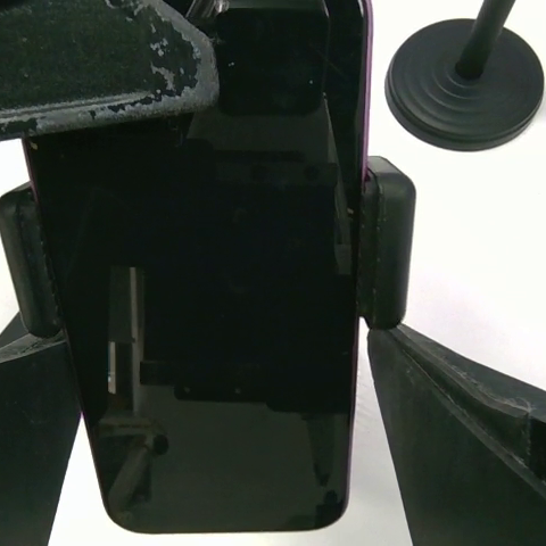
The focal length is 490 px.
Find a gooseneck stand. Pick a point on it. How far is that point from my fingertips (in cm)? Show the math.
Where the fingertips would meet: pixel (230, 331), depth ≈ 14.9 cm
Gooseneck stand: pixel (464, 93), depth ≈ 35.7 cm
Ahead = object depth - fingertip depth = 35.7 - 14.9 = 20.8 cm
Right of the fingertips ≈ 16.8 cm
Down from the fingertips ≈ -14.8 cm
Distance = √(ahead² + right² + down²) = √(20.8² + 16.8² + (-14.8)²) = 30.6 cm
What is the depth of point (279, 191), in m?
0.10
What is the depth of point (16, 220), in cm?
10.5
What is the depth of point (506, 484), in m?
0.07
